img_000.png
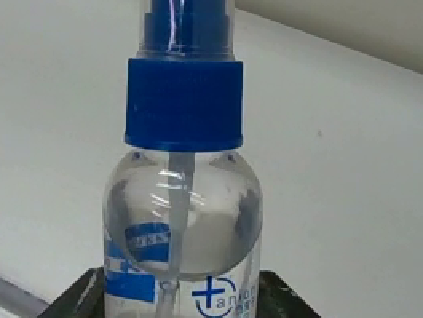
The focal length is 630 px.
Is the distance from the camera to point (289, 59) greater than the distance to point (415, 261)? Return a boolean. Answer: true
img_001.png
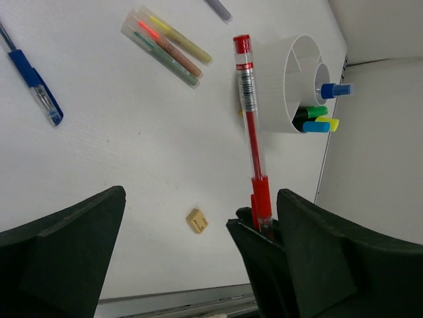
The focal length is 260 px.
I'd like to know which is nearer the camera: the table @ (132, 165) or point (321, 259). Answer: point (321, 259)
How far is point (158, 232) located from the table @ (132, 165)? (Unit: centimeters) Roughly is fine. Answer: 10
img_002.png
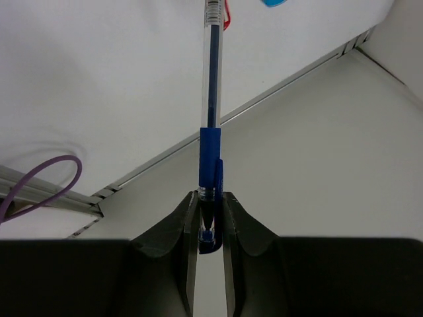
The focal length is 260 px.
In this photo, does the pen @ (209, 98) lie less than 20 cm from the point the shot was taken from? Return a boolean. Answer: true
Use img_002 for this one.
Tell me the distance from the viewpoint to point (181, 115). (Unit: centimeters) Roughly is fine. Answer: 45
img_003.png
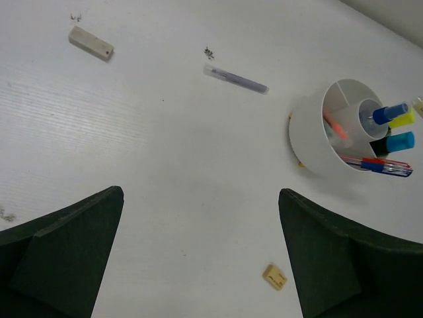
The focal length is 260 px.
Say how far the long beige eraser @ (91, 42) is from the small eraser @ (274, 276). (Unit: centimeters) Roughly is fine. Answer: 42
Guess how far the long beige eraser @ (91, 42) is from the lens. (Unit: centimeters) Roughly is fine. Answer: 35
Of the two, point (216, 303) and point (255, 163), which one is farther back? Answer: point (255, 163)
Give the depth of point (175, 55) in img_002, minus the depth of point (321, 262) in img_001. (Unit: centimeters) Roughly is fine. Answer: 25
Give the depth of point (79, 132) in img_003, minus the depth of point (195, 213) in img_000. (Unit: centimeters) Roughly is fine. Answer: 21
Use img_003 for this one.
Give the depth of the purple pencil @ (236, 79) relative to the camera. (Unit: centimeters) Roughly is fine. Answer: 42
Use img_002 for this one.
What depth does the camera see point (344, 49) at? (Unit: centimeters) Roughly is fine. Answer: 58
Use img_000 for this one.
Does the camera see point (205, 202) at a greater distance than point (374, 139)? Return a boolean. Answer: false
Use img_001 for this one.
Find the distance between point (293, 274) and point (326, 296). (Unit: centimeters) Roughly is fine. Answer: 3
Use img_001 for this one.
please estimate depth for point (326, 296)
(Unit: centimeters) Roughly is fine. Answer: 9
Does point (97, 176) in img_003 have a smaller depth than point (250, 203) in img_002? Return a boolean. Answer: true
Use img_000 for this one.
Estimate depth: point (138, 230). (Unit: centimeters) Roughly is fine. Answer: 12
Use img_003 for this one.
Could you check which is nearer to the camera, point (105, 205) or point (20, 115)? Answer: point (105, 205)
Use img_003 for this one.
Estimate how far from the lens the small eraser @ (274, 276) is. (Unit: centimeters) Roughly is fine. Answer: 39
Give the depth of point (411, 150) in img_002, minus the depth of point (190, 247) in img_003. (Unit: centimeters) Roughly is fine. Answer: 18
